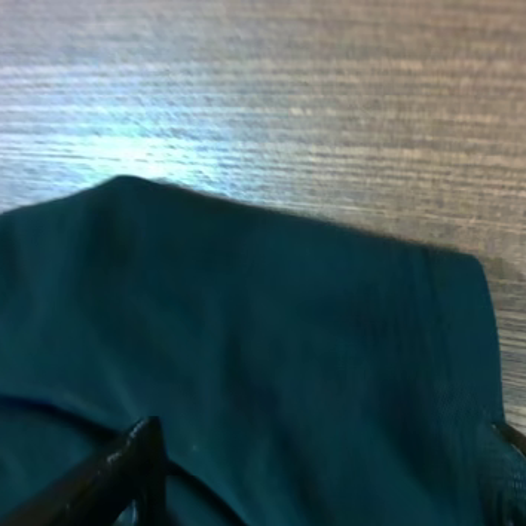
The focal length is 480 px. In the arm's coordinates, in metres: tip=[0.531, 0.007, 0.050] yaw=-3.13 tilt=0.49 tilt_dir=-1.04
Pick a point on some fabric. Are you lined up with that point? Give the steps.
Fabric: at (76, 314)
Going straight down, the gripper lands at: (375, 382)
Gap right in the image ≈ -0.105 m
Gap up in the image ≈ 0.016 m
Image right, in the arm's axes = (cos(yaw), sin(yaw)) = (cos(-3.13), sin(-3.13)) = (-1.000, -0.012)
Image up, in the arm's axes = (-sin(yaw), cos(yaw)) = (0.012, -1.000)
Move = gap right × image right + gap up × image up = -0.105 × (-1.000, -0.012) + 0.016 × (0.012, -1.000) = (0.105, -0.015) m
Goal = tip + move = (0.531, 0.007) + (0.105, -0.015) = (0.636, -0.008) m
Distance to move = √(0.105² + (-0.015)²) = 0.106 m
Lined up (within 0.02 m)? 0.106 ≥ 0.02, so no
